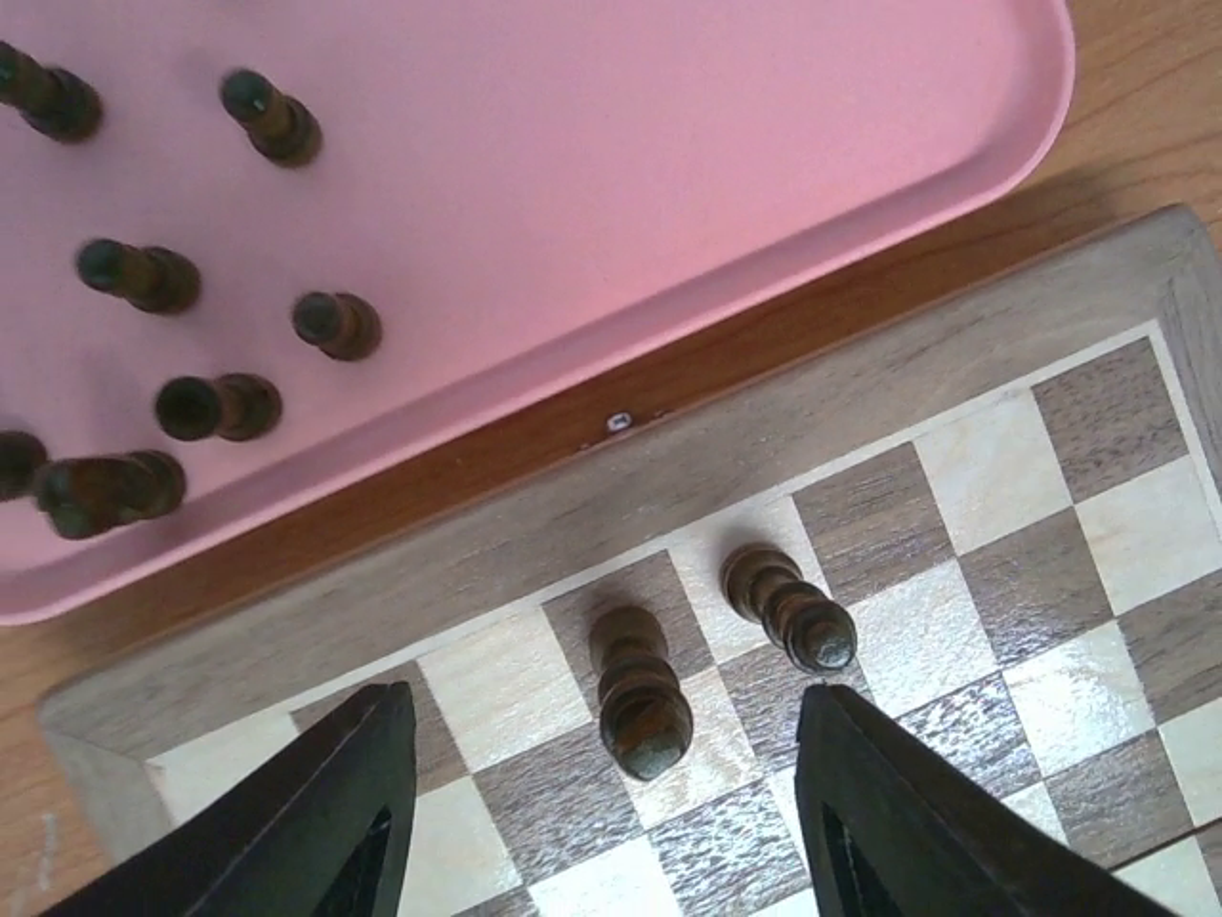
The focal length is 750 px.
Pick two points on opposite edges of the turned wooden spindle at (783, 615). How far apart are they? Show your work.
Physical size ≈ 1.2 cm
Edges: (767, 633), (813, 584)
Apparent size = √((813 - 767)² + (633 - 584)²) = 67 px
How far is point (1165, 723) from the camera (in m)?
0.179
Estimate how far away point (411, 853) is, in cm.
17.0
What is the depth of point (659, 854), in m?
0.173
